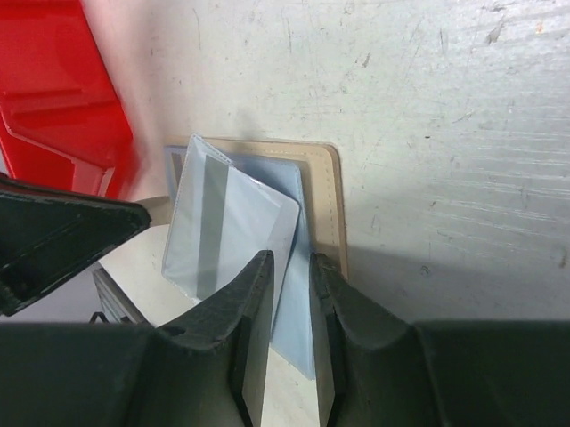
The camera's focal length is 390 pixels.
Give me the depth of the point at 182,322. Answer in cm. 8.0 cm.
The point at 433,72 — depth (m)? 0.096 m.
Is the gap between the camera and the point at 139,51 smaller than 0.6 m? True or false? True.
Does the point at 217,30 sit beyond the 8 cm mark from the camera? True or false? True.
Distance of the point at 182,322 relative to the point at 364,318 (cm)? 3.8 cm.
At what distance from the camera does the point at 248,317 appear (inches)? 3.3 in.
